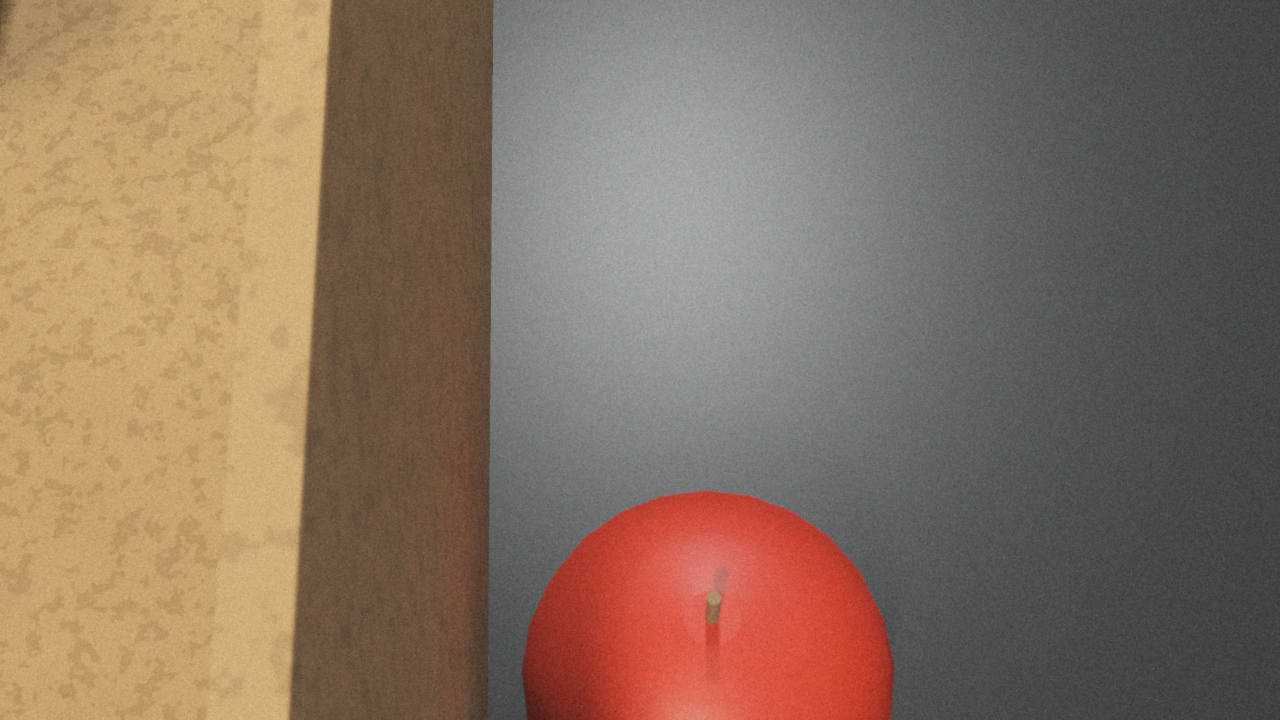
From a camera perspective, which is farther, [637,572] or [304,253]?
[637,572]

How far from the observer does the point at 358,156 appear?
222 mm

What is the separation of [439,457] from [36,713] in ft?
0.452

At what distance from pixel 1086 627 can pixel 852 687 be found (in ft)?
0.282

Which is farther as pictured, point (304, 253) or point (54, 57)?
point (54, 57)

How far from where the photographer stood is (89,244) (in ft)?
1.454

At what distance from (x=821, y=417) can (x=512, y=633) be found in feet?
0.284

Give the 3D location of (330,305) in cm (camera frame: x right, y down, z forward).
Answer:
(-3.3, -0.6, 19.7)

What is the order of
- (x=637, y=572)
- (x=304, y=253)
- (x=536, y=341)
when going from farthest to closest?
1. (x=536, y=341)
2. (x=637, y=572)
3. (x=304, y=253)

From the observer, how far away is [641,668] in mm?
329

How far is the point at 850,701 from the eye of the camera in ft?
1.101

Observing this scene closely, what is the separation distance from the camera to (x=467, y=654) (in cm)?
34.8

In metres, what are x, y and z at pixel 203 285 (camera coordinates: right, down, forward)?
(-0.103, -0.018, 0.438)

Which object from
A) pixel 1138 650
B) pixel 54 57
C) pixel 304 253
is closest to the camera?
pixel 304 253

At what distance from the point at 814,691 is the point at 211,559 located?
14.6cm

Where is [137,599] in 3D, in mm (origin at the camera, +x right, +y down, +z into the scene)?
(-109, 52, 401)

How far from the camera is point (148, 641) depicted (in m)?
0.396

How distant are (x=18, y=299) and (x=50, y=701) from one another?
0.329ft

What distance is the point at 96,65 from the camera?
1.535 ft

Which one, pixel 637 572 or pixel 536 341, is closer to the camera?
pixel 637 572

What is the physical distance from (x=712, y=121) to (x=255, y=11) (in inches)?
4.79

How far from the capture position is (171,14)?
0.475 meters

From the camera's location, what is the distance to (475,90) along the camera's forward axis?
1.345 feet
